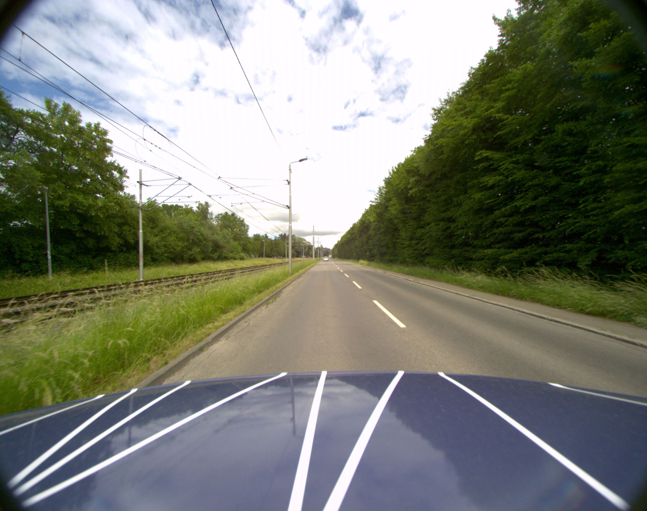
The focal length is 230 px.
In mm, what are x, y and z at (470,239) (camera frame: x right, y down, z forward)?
(9612, -1244, 14991)

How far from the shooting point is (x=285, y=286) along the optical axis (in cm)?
1233

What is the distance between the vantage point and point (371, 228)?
146 feet

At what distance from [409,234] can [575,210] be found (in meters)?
14.1

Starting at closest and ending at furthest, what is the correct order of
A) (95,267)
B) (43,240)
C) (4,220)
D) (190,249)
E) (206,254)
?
(4,220) → (43,240) → (95,267) → (190,249) → (206,254)

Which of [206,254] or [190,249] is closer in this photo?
[190,249]

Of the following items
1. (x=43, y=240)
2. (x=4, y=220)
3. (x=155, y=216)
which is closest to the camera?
(x=4, y=220)

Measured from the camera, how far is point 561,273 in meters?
9.05

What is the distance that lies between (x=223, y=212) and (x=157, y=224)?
40.2 meters

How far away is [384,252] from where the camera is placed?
3654 centimetres

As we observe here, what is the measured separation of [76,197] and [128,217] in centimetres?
591

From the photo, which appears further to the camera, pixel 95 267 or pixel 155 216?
pixel 155 216

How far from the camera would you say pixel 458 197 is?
14.8 meters

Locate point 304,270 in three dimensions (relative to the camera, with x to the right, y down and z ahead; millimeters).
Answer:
(-2116, 1342, 24201)

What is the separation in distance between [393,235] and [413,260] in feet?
27.4

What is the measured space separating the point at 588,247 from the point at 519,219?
2.50 metres

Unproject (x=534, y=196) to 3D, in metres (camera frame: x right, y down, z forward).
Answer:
(9.43, -2.75, 10.22)

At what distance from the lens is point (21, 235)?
52.7 feet

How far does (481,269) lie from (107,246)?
106 ft

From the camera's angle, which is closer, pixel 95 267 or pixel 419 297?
pixel 419 297

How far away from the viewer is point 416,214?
2091 cm

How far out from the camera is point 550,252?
9.28 m

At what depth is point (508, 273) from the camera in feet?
37.1
